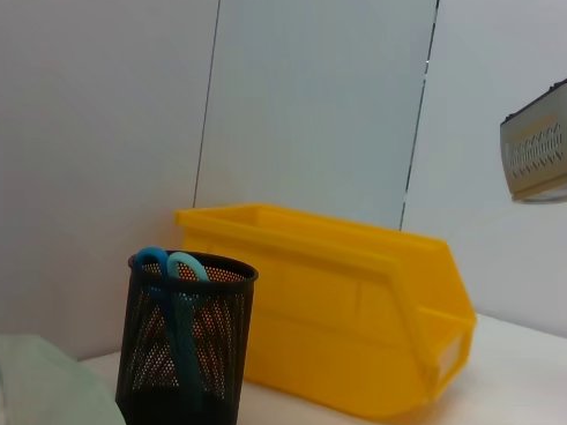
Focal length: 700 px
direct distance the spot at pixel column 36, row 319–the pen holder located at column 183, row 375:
145 mm
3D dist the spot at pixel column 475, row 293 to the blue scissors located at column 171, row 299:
578 mm
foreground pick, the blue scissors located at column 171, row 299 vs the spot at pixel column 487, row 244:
The blue scissors located at column 171, row 299
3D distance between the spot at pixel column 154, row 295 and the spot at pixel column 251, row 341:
142 mm
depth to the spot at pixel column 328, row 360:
509 mm
